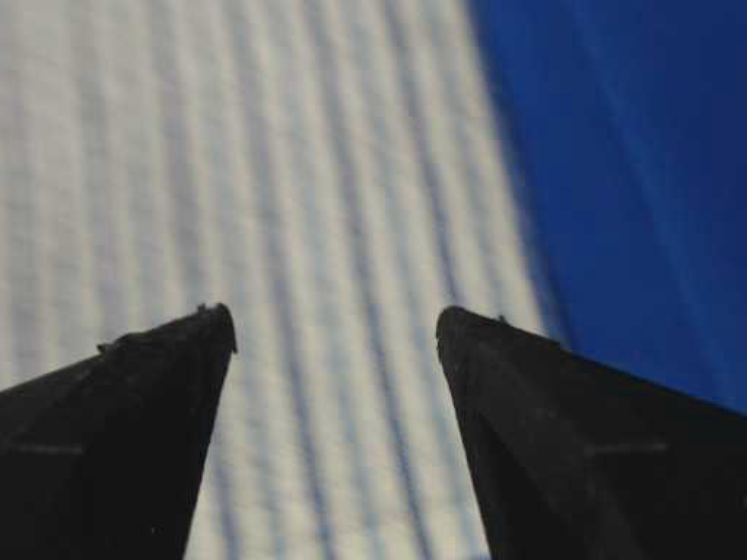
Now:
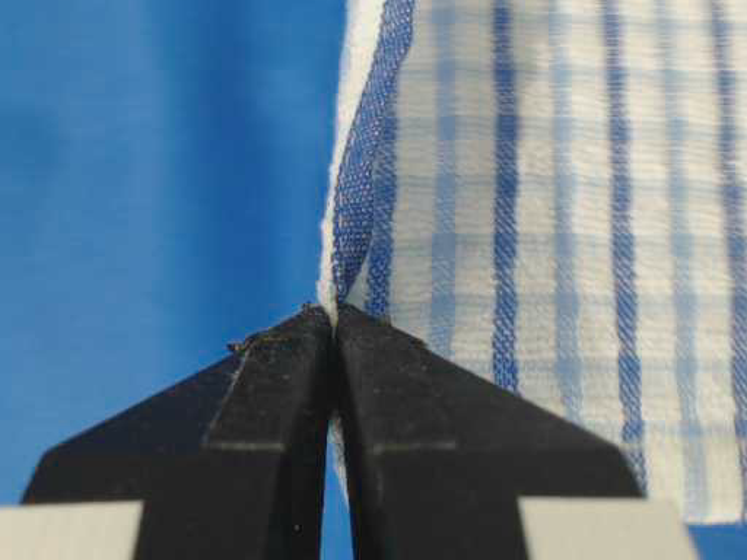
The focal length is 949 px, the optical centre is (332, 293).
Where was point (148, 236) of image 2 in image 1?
out of view
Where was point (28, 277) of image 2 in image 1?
out of view
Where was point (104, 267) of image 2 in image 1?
out of view
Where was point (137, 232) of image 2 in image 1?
out of view
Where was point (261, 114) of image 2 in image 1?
out of view
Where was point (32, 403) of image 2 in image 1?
out of view
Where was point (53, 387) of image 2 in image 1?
out of view
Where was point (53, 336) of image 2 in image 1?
out of view
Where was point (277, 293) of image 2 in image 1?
out of view
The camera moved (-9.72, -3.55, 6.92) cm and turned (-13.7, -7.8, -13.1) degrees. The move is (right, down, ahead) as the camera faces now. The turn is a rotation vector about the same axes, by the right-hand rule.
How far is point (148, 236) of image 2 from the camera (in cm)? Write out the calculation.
Match in image 1: out of view, so can't triangulate
Estimated depth ≈ 24.8 cm
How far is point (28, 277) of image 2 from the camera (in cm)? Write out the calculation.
Match in image 1: out of view, so can't triangulate
Estimated depth ≈ 25.1 cm
